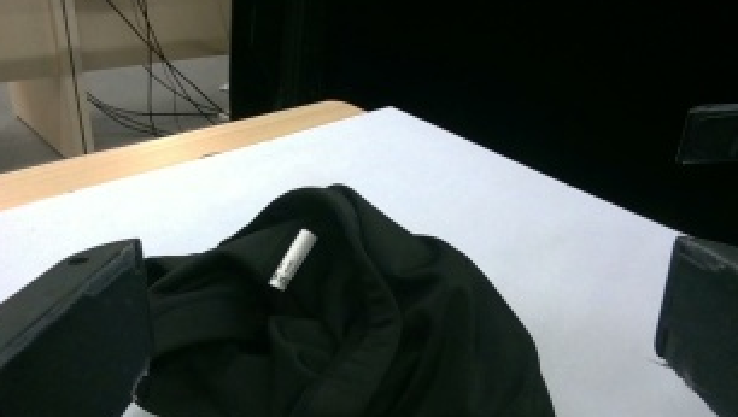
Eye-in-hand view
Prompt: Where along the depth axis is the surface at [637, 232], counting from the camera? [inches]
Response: 18.9 inches, roughly.

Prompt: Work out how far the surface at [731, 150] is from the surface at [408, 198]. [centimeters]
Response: Just about 28.8 centimeters.

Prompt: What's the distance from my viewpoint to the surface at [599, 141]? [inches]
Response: Somewhere near 41.1 inches.

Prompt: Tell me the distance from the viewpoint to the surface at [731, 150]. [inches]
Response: I'd estimate 8.8 inches.

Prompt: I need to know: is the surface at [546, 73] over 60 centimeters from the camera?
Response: Yes

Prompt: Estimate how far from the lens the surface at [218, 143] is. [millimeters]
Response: Estimated at 572 millimeters.

